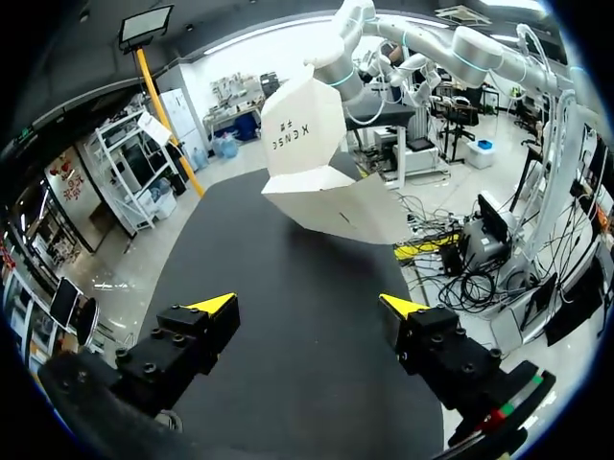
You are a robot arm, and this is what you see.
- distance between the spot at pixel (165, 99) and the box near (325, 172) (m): 4.540
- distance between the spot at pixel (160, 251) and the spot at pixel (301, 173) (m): 2.478
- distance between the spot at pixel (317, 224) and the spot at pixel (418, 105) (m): 1.855
